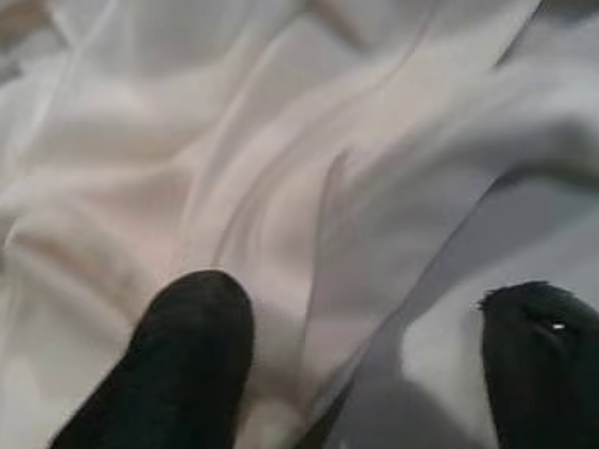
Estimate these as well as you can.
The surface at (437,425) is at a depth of 4.4 inches.
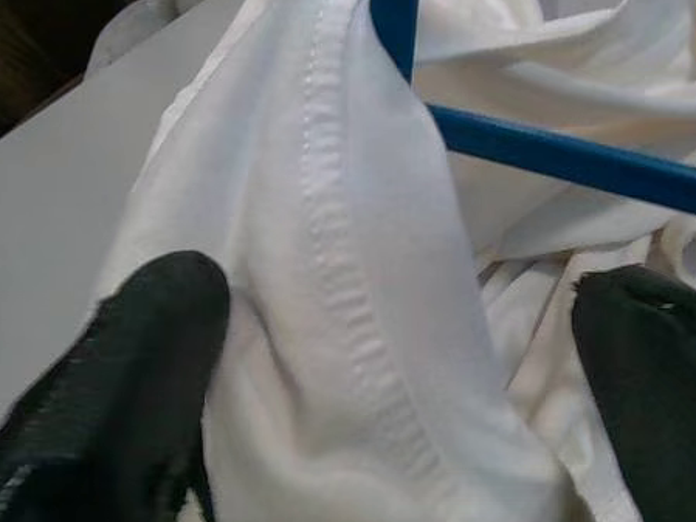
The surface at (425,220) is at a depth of 3.7 inches.
